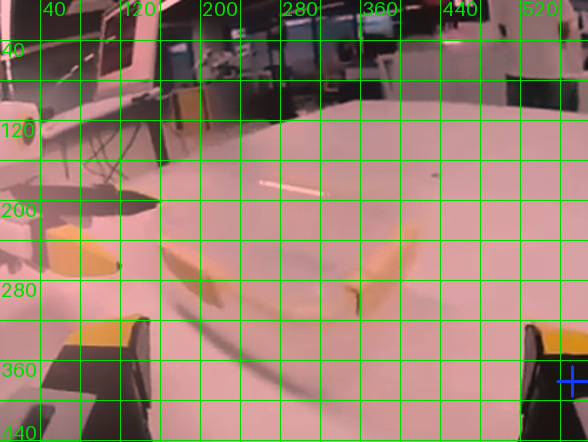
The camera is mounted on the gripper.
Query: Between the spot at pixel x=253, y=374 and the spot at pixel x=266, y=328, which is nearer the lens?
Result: The spot at pixel x=253, y=374.
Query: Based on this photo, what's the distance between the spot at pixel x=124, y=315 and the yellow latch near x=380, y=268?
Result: Approx. 21.3 cm.
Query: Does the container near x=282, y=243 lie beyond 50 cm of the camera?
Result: Nope.
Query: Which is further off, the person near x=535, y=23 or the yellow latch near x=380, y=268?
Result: The person.
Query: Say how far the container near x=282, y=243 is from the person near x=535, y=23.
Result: Approx. 228.3 cm.
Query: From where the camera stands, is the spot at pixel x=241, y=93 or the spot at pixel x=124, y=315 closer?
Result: The spot at pixel x=124, y=315.
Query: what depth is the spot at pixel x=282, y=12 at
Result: Approx. 474.8 cm.
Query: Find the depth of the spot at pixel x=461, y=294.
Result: Approx. 22.1 cm.
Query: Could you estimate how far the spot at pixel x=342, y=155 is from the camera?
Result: Approx. 55.9 cm.
